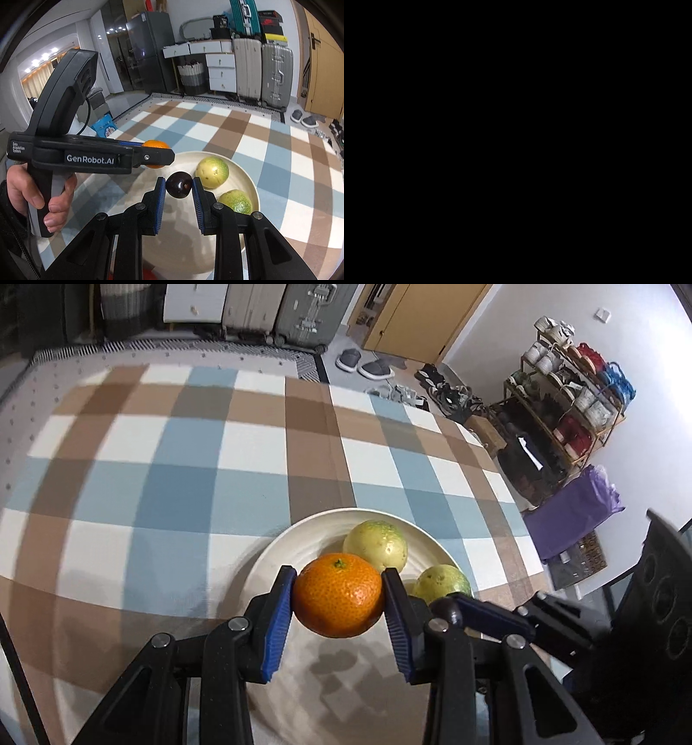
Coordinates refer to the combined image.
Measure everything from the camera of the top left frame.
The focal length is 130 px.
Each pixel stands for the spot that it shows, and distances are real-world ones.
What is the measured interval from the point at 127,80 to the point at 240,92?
7.410 feet

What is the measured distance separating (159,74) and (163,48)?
0.437 meters

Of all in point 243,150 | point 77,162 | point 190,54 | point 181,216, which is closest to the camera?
point 77,162

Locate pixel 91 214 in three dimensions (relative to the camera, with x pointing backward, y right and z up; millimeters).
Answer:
(-200, -174, -129)

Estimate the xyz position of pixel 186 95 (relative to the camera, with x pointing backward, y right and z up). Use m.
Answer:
(-1.765, 0.115, 0.758)

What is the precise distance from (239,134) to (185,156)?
15.5 centimetres

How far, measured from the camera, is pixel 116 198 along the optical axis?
0.733 feet

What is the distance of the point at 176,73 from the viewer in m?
1.766

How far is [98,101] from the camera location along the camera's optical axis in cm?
146.4

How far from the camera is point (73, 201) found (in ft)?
0.736

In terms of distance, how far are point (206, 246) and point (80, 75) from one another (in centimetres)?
23.3

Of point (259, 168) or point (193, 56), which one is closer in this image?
point (259, 168)

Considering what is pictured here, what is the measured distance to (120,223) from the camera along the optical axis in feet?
0.214

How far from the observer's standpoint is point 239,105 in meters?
1.336

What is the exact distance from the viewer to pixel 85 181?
26.8cm

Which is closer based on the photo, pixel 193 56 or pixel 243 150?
pixel 243 150

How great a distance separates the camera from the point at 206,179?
0.591 ft
